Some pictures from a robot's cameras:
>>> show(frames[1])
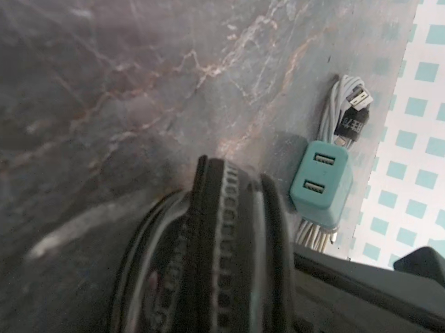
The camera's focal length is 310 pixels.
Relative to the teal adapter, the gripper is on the left.
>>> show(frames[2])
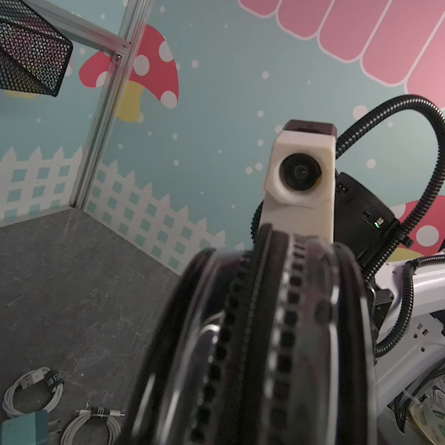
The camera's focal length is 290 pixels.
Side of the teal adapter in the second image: left.
